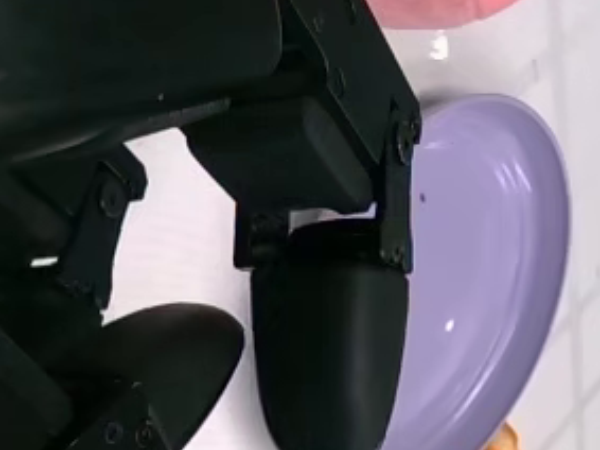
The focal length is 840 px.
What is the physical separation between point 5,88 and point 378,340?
92mm

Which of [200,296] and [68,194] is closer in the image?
[68,194]

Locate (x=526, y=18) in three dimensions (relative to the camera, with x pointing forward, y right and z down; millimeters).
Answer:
(406, 107, -97)

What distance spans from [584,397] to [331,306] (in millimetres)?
503

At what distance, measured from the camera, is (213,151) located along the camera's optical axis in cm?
13.1

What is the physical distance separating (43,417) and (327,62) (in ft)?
0.214

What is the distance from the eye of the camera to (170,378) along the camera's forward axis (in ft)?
0.377

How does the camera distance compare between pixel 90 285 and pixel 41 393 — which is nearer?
pixel 41 393

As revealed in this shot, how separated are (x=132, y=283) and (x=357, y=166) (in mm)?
167

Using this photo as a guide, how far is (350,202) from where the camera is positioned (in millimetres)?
138

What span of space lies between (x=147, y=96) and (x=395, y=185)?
0.248 feet

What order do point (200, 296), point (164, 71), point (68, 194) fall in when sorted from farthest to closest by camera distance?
point (200, 296) → point (68, 194) → point (164, 71)

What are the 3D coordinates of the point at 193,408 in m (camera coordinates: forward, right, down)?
(0.120, -0.015, 0.027)

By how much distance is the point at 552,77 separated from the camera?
43.7 centimetres

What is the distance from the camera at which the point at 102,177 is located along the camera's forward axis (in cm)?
12.6

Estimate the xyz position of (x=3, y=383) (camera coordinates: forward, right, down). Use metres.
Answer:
(0.089, -0.032, 0.017)

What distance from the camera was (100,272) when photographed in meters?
0.126

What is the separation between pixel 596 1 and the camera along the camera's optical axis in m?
0.445

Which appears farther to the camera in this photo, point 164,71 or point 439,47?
point 439,47

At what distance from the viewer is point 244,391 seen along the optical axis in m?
0.342

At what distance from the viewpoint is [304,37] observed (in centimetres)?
12.4

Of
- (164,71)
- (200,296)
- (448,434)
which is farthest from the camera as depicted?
(448,434)

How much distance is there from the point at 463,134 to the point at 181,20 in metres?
0.319
